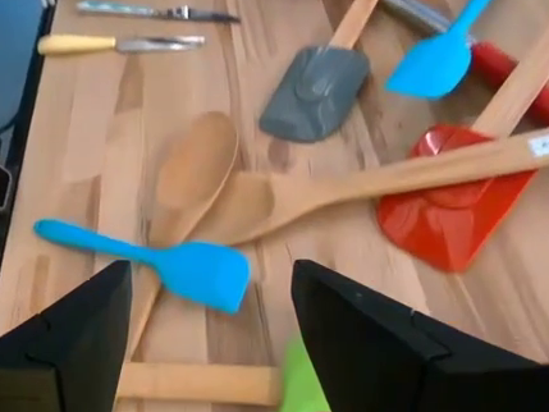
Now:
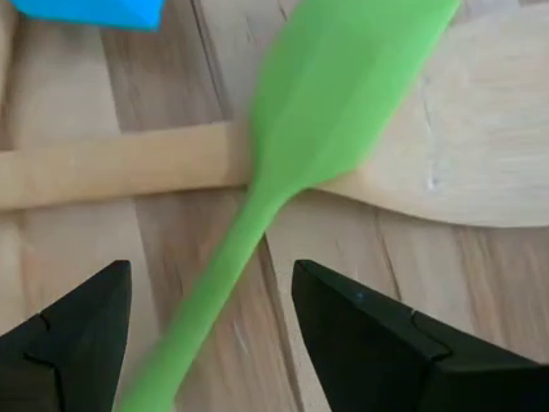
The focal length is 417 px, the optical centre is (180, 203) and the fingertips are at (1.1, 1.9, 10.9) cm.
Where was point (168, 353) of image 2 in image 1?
out of view
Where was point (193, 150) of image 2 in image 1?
[250, 380]
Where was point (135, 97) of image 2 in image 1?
[219, 342]
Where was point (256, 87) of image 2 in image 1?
[287, 351]
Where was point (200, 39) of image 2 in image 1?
[259, 314]
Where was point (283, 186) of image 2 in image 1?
out of view
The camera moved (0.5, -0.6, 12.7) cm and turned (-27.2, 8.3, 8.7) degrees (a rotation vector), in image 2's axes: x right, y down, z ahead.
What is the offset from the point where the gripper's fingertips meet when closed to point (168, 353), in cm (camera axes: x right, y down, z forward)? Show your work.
In image 1: out of view, so can't triangulate
Depth by eye: about 14.3 cm
Right of the camera = (x - centre x) * depth / focal length = (168 - 180) * 14.3 / 417 = -0.4 cm
Down from the camera = (y - centre y) * depth / focal length = (353 - 203) * 14.3 / 417 = 5.1 cm
From the fingertips = (right, down, depth) - fingertips = (-0.4, 5.1, 14.3) - (1.1, 1.9, 10.9) = (-1.5, 3.2, 3.4) cm
Is that point where the fingertips would close? no
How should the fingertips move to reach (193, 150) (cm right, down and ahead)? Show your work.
In image 1: (250, 380)
Lens distortion: small, but there's too little parallax to triangulate reliably
Depth by eye: about 13.9 cm
Right of the camera = (x - centre x) * depth / focal length = (193 - 180) * 13.9 / 417 = 0.4 cm
Down from the camera = (y - centre y) * depth / focal length = (150 - 203) * 13.9 / 417 = -1.8 cm
From the fingertips = (right, down, depth) - fingertips = (0.4, -1.8, 13.9) - (1.1, 1.9, 10.9) = (-0.7, -3.7, 3.0) cm
Is that point where the fingertips would close? no
